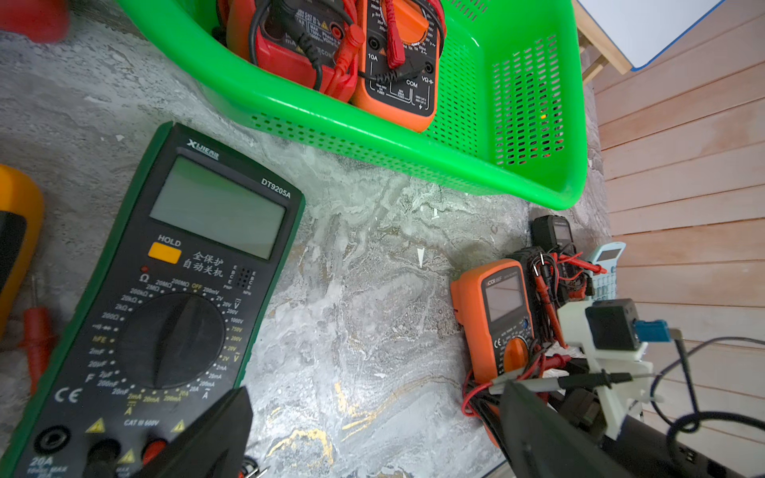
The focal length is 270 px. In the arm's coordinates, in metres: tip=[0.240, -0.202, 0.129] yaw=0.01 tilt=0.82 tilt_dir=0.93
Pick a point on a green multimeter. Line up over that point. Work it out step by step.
Green multimeter: pixel (178, 289)
Going straight down, the gripper lands at: (287, 342)
Error right in the picture ≈ -0.064 m
Error up in the picture ≈ 0.036 m
Picture right, in the arm's axes = (cos(yaw), sin(yaw)) = (cos(0.01), sin(0.01)) = (1.000, 0.010)
Picture up, in the arm's axes = (-sin(yaw), cos(yaw)) = (-0.010, 1.000)
Move = error right × picture right + error up × picture up = -0.064 × (1.000, 0.010) + 0.036 × (-0.010, 1.000) = (-0.064, 0.035) m
Goal = tip + move = (0.240, -0.202) + (-0.064, 0.035) = (0.176, -0.167) m
Distance to move = √((-0.064)² + 0.035²) = 0.073 m
Already lined up (within 0.02 m)? 0.073 ≥ 0.02, so no
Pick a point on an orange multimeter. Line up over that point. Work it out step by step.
Orange multimeter: pixel (503, 314)
Going straight down, the gripper lands at: (287, 342)
Error right in the picture ≈ 0.200 m
Error up in the picture ≈ 0.010 m
Picture right, in the arm's axes = (cos(yaw), sin(yaw)) = (cos(0.01), sin(0.01)) = (1.000, 0.010)
Picture up, in the arm's axes = (-sin(yaw), cos(yaw)) = (-0.010, 1.000)
Move = error right × picture right + error up × picture up = 0.200 × (1.000, 0.010) + 0.010 × (-0.010, 1.000) = (0.200, 0.012) m
Goal = tip + move = (0.240, -0.202) + (0.200, 0.012) = (0.440, -0.190) m
Distance to move = √(0.200² + 0.012²) = 0.200 m
Already lined up (within 0.02 m)? 0.200 ≥ 0.02, so no
